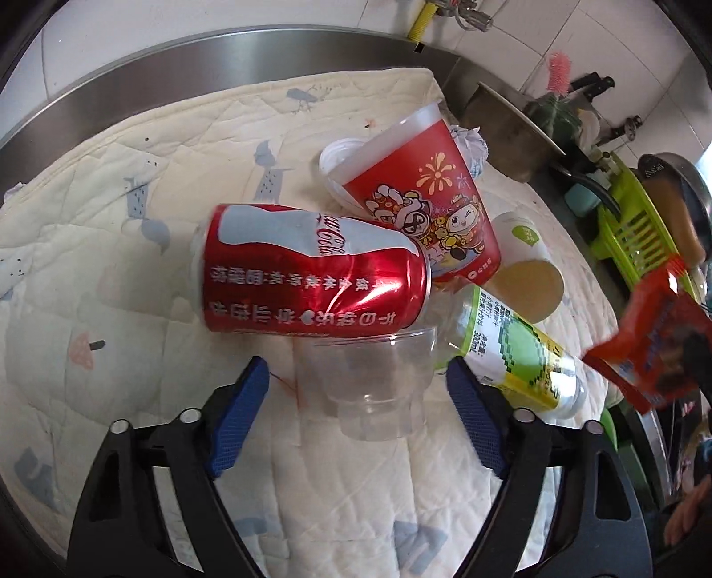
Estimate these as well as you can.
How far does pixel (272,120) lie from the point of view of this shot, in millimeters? ~221 mm
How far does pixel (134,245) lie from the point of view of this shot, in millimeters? ~143 mm
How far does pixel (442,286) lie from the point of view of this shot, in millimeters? ~166 mm
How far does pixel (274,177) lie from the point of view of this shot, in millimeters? ~208 mm
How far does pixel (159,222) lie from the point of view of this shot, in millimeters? ~156 mm
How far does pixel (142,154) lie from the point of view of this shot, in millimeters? ~137 mm
